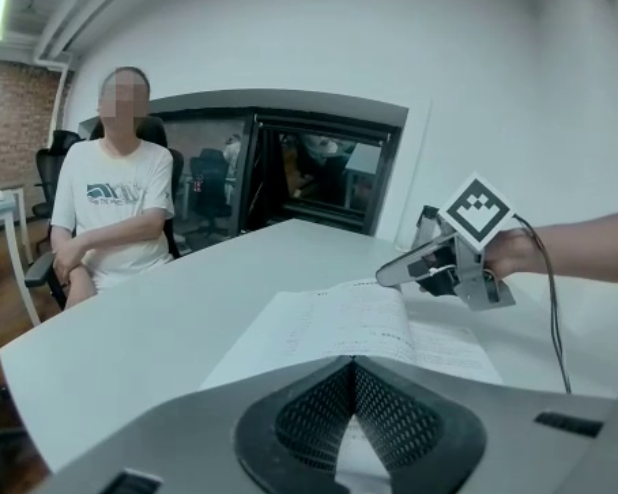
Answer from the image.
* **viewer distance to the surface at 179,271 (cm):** 37.2
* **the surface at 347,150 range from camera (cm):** 121.6
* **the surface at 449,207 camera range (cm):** 19.3
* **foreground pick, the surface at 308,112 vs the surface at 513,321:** surface at 513,321
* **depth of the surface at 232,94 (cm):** 104.3
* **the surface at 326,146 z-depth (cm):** 126.7
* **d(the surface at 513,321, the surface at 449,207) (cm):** 37.6
